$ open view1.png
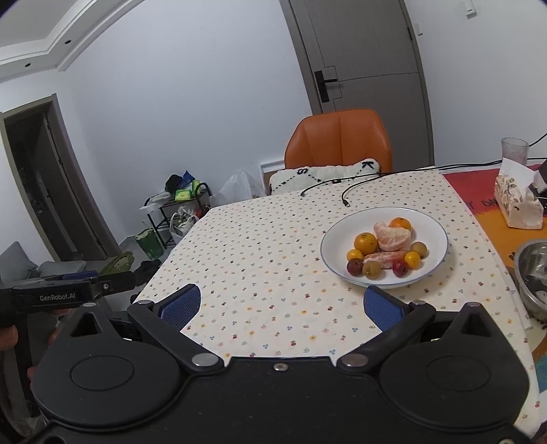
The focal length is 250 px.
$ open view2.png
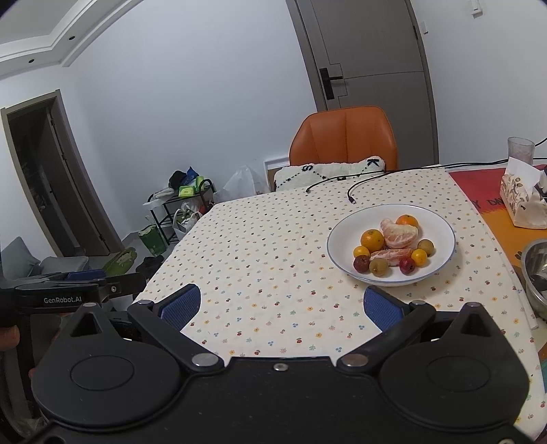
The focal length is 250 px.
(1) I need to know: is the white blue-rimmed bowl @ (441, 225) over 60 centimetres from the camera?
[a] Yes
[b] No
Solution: b
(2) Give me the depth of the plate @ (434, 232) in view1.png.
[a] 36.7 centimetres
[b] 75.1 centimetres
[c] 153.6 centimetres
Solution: a
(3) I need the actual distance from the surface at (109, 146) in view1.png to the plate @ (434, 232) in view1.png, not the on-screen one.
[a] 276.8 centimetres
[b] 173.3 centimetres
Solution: a
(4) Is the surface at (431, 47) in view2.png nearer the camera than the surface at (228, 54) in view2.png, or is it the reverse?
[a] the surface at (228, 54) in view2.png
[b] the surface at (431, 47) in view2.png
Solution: b
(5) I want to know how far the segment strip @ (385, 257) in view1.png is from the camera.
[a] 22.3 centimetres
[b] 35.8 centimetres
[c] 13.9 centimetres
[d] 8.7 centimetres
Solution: b
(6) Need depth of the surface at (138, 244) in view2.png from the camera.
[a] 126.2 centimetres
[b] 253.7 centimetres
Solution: b
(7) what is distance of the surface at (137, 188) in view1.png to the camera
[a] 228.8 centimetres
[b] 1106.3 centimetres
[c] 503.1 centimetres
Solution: a
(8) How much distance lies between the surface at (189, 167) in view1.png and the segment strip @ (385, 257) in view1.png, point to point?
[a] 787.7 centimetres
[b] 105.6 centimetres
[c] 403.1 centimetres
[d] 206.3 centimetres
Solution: d
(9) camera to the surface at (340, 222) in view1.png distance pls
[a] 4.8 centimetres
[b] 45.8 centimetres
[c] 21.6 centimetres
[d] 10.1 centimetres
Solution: b
